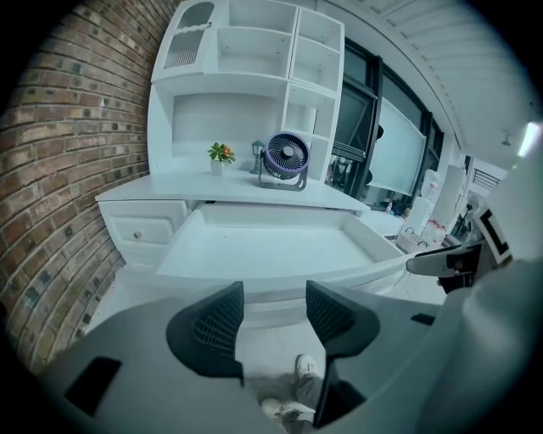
Operator: Depth-wise, the surface at column 224, row 179 or the surface at column 261, row 240: which comes first?
Robot: The surface at column 261, row 240
Operator: how about the surface at column 265, row 267, is it farther than 600 mm from the camera
Write 1 for yes and 0 for no.
Robot: 0
Operator: 700 mm: is the surface at column 248, row 226 farther than that from the camera? Write 1 for yes and 0 for no.
Robot: 0
